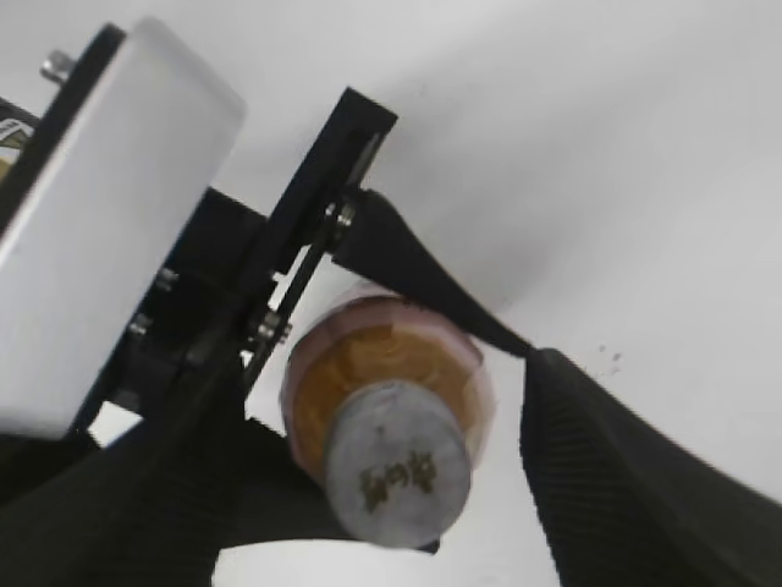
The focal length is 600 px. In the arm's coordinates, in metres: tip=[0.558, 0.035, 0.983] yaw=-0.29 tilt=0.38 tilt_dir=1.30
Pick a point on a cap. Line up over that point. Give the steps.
Cap: at (400, 478)
Where the gripper would land: (388, 397)
Offset right in the image ≈ 0.002 m
Offset up in the image ≈ -0.014 m
Image right, in the arm's axes = (cos(yaw), sin(yaw)) = (cos(-0.29), sin(-0.29)) = (0.958, -0.286)
Image up, in the arm's axes = (-sin(yaw), cos(yaw)) = (0.286, 0.958)
Move = offset right × image right + offset up × image up = 0.002 × (0.958, -0.286) + (-0.014) × (0.286, 0.958) = (-0.002, -0.014) m
New position = tip + move = (0.558, 0.035) + (-0.002, -0.014) = (0.556, 0.021) m
Length of the move = √((-0.002)² + (-0.014)²) = 0.014 m
Lined up before the move (within 0.02 m)? 0.014 < 0.02, so yes
